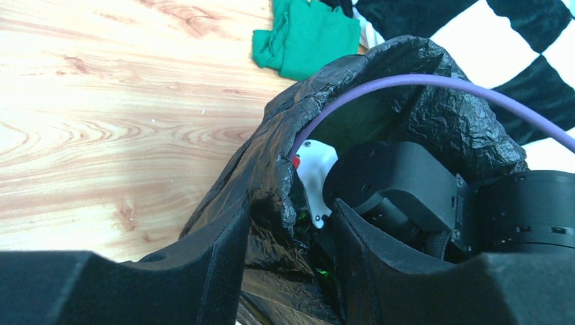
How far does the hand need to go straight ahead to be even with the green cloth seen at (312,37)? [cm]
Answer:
The axial distance from the jaws to the green cloth seen at (312,37) is 39.5 cm.
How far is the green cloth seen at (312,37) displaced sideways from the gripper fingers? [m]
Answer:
To line the gripper up with the green cloth seen at (312,37), it needs to move 0.026 m right.
